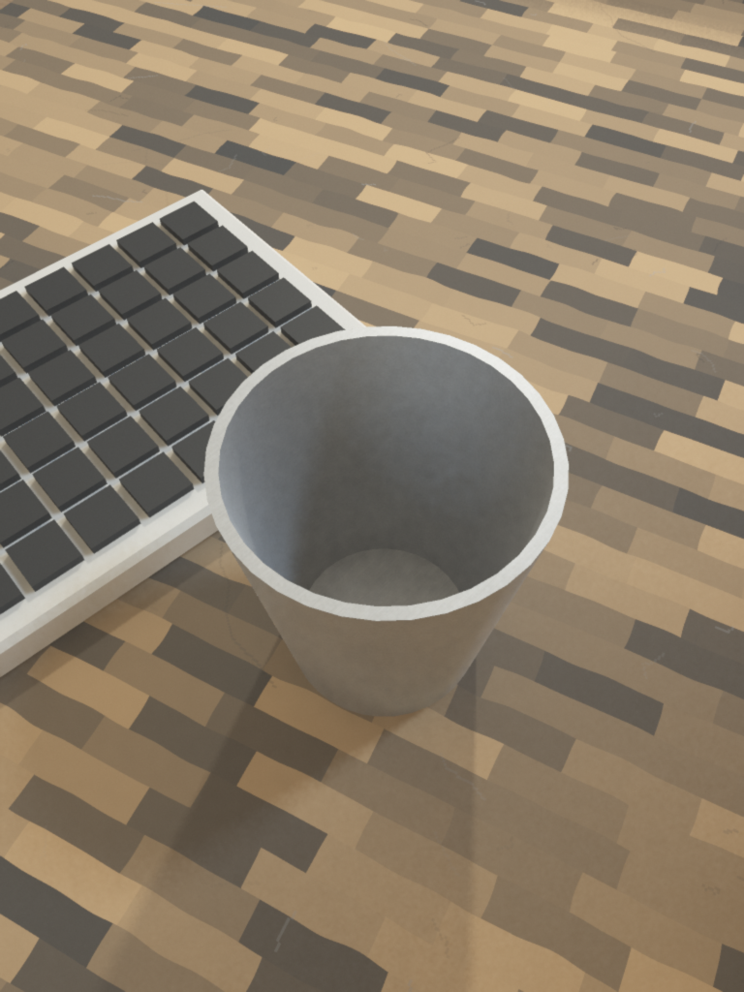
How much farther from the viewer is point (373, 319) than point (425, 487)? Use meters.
0.084 meters
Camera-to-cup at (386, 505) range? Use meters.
0.252 meters
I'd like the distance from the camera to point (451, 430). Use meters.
0.224 meters
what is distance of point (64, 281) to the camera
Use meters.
0.315 meters
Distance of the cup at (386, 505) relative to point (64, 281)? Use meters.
0.153 meters
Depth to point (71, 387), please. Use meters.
0.287 meters
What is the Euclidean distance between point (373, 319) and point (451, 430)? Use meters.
0.116 meters
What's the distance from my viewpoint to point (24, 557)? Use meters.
0.251 meters
